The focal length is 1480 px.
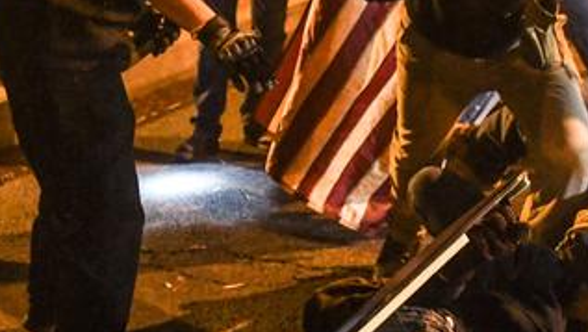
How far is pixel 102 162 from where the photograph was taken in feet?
13.0

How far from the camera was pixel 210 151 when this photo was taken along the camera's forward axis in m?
6.64

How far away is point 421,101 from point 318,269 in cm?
97

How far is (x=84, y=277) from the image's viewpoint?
4.02m

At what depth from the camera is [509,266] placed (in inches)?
142

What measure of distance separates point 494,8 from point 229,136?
115 inches

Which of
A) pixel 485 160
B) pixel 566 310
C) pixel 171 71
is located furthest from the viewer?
pixel 171 71

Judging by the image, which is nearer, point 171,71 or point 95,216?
point 95,216

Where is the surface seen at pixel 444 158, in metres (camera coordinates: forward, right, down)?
(4.67, 0.47, -0.02)

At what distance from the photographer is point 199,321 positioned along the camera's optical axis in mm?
4796

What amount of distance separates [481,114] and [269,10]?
145 centimetres

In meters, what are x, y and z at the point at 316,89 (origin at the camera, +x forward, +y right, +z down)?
(5.59, 0.08, -0.29)

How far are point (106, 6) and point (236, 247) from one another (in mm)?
1729

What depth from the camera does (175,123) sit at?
7240mm

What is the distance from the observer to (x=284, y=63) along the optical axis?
5.76 m

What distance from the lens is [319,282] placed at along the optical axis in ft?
16.7

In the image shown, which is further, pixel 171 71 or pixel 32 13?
pixel 171 71

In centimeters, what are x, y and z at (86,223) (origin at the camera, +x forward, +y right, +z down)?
(401, -55, 15)

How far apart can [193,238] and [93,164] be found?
1.65m

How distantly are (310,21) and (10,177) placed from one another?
159cm

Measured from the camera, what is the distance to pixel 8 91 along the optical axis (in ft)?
13.2

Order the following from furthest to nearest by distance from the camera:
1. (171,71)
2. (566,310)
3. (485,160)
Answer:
(171,71)
(485,160)
(566,310)

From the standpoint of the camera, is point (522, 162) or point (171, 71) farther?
point (171, 71)
